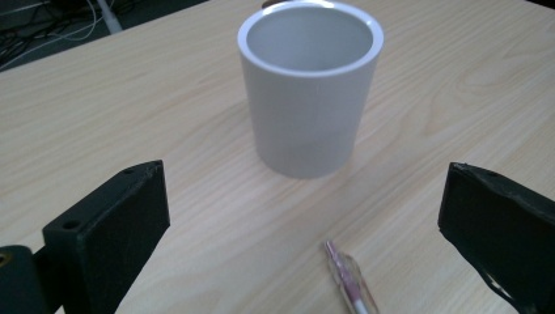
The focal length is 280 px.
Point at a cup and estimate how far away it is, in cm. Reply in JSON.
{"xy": [308, 92], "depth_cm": 15.1}
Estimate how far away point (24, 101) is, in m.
0.291
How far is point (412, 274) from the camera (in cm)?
17.2
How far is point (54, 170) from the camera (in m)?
0.233
